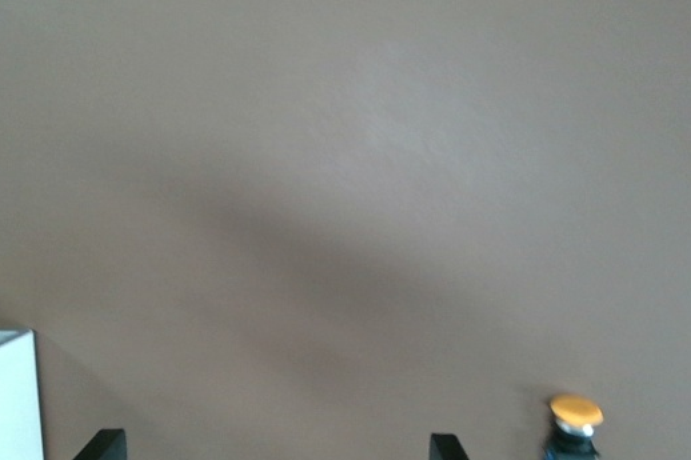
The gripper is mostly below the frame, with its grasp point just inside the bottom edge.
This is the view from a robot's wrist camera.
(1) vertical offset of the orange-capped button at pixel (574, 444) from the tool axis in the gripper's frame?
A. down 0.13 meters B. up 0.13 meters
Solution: A. down 0.13 meters
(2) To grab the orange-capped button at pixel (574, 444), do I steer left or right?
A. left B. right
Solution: B. right
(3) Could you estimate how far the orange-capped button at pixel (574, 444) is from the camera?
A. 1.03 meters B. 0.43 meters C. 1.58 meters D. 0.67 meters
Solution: B. 0.43 meters
